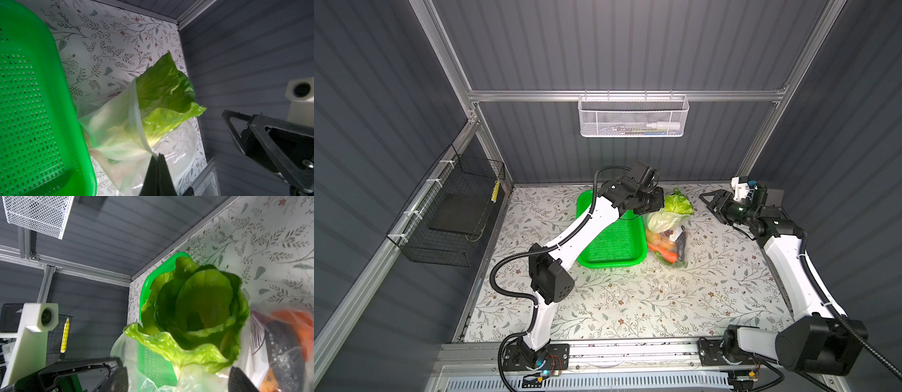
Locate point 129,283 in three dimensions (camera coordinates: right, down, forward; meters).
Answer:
(-0.151, -0.059, 1.032)

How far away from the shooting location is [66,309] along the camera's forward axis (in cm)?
86.4

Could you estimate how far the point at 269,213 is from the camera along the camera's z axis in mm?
341

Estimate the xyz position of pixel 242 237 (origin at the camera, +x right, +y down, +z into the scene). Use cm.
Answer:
(20.8, -13.0, 39.4)

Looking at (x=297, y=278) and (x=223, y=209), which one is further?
(x=223, y=209)

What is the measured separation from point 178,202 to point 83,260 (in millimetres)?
563

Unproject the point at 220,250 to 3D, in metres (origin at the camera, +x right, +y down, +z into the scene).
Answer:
(0.174, -0.112, 0.447)

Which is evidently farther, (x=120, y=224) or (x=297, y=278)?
(x=120, y=224)

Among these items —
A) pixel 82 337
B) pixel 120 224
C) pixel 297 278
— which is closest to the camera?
pixel 297 278

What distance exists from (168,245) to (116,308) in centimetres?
45.3

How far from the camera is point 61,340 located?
0.732 metres

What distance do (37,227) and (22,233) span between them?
0.275m

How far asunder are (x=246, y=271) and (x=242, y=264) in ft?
0.068

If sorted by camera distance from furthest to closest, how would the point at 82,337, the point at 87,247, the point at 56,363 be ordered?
the point at 82,337, the point at 87,247, the point at 56,363

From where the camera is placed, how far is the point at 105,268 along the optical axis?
94.4cm

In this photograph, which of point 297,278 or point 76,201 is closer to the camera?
point 297,278

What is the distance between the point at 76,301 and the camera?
894mm

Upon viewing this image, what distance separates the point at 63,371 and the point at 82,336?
2.326 feet

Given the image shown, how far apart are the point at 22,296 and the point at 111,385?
881mm

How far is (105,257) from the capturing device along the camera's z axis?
0.833m

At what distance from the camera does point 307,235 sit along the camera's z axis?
0.898 ft

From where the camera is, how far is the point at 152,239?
2.257 feet

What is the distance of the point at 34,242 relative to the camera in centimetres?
73.8
